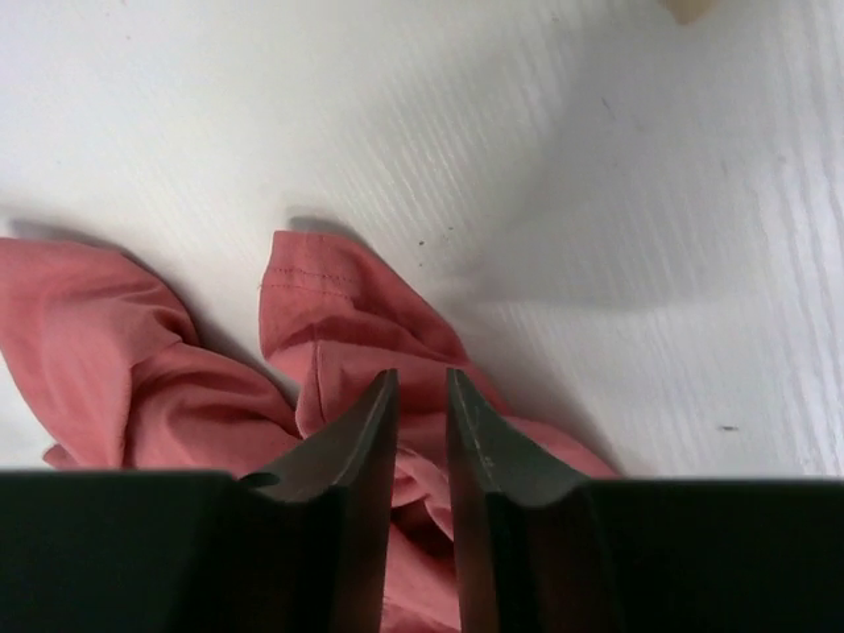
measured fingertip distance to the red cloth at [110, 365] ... 15 centimetres
